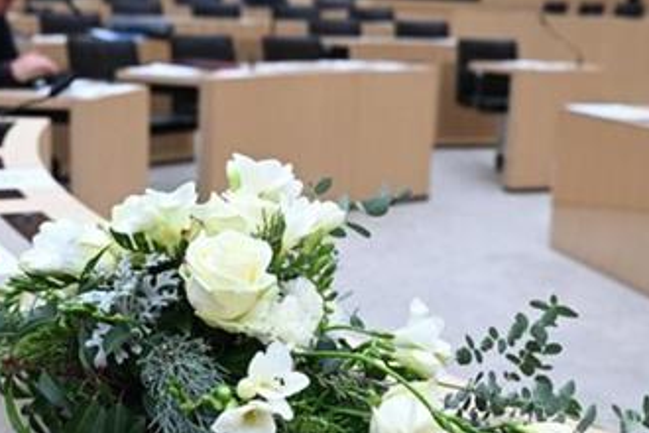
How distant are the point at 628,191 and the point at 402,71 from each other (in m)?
1.82

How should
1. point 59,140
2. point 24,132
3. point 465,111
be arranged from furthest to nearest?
point 465,111 > point 59,140 > point 24,132

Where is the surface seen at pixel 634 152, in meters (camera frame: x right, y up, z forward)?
(1.41, 0.29, 4.58)

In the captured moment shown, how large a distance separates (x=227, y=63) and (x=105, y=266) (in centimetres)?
491

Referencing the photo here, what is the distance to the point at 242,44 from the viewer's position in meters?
7.89

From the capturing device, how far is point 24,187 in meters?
2.49

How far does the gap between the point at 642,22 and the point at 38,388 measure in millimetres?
7507

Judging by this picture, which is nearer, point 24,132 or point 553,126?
point 24,132

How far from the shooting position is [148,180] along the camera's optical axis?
18.7 feet

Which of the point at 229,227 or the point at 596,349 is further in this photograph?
the point at 596,349

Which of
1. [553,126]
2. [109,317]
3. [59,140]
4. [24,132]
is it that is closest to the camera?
[109,317]

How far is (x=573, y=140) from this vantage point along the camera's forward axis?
4.97m

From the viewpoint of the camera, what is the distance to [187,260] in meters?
0.95

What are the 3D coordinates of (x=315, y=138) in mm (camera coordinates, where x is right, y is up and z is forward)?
(-50, 438, 5641)

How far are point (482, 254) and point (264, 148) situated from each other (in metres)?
1.29

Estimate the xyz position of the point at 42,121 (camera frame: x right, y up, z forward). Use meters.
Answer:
(-1.00, 0.34, 3.56)

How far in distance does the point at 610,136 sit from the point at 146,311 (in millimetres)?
4071

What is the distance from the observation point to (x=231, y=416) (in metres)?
0.88

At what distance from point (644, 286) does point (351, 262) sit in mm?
1319

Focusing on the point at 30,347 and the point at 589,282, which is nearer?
the point at 30,347

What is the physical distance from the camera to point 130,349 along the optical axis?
3.21ft

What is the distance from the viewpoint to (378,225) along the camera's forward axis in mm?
5424

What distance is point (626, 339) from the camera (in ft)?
12.8
